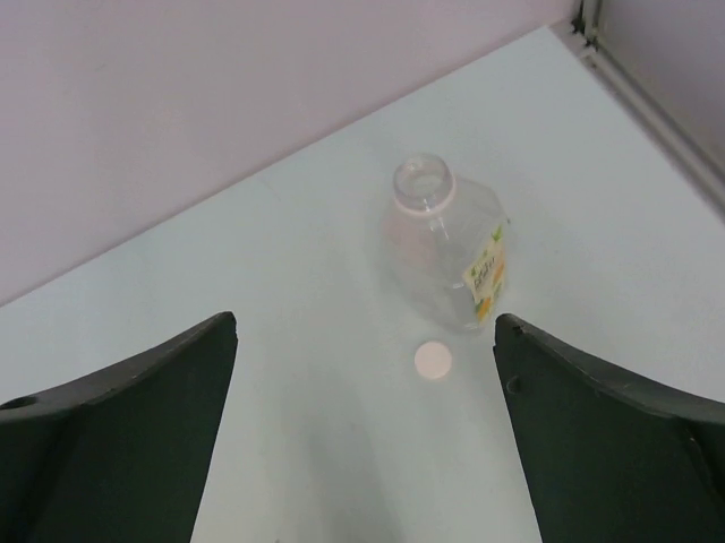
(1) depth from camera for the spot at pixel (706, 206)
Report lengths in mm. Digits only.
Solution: 430
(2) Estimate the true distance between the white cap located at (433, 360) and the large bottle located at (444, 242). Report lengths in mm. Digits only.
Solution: 184
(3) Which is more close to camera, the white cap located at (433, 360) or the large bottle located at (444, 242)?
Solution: large bottle
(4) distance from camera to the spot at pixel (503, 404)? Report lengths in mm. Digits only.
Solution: 419
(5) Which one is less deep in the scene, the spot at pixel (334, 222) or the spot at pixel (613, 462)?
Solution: spot at pixel (613, 462)
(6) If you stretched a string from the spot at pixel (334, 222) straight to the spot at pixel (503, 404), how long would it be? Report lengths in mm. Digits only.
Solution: 289
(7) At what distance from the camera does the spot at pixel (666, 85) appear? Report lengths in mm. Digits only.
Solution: 512
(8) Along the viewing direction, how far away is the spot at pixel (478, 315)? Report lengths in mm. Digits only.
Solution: 394
